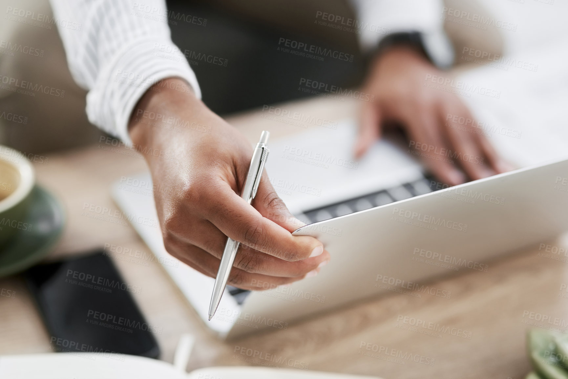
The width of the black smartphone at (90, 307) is 8 centimetres.
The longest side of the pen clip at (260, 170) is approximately 3 centimetres.
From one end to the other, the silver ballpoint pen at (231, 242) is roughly 12 centimetres.
